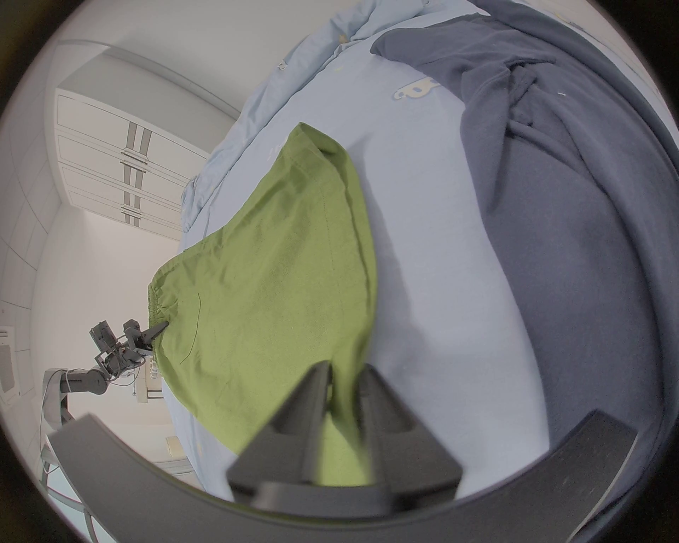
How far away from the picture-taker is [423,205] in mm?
95

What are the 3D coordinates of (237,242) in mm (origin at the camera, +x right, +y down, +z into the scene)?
(-120, -34, 196)

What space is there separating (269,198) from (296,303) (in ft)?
0.348

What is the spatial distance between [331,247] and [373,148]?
9.2 cm

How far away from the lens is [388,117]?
128 millimetres

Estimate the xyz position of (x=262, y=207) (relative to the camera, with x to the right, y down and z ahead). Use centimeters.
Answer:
(-7.6, -6.4, 16.8)

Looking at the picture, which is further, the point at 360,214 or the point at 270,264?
the point at 270,264

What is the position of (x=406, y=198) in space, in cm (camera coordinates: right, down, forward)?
(4.1, -4.4, 10.2)

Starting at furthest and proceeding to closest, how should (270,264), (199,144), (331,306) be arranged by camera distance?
(199,144)
(270,264)
(331,306)

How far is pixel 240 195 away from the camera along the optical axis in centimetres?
29.9

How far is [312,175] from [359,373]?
0.134 meters

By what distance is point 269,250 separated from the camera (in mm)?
150

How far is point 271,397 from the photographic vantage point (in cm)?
10.6

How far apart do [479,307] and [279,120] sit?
46.5 cm

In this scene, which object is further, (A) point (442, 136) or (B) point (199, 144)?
(B) point (199, 144)

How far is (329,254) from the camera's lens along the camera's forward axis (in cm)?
11.2

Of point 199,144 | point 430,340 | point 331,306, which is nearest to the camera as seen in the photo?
point 430,340

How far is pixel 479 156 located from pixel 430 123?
0.192 feet

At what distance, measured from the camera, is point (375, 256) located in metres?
0.100

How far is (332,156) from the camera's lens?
0.420 feet

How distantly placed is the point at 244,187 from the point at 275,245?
243mm

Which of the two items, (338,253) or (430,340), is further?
(338,253)

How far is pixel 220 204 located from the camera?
39.0cm
